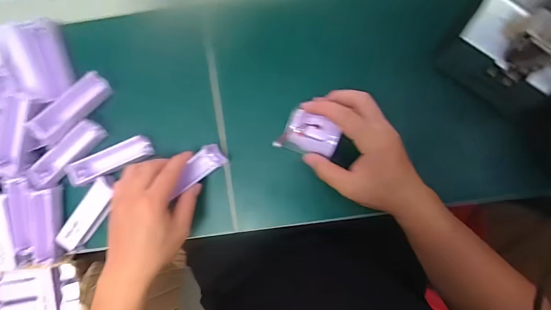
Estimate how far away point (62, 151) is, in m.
0.400
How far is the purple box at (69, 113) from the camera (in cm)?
39.8
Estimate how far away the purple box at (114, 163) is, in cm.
41.5
